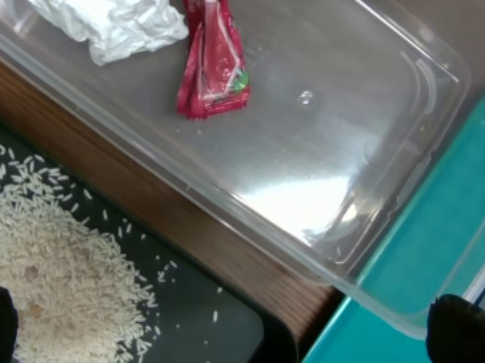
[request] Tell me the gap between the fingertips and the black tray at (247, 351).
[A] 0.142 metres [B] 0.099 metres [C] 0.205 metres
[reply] [C]
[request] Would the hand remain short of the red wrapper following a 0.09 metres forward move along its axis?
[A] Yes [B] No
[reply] [A]
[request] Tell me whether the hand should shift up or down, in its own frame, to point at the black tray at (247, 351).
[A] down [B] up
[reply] [A]
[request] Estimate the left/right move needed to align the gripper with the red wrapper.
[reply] Left by 0.005 metres.
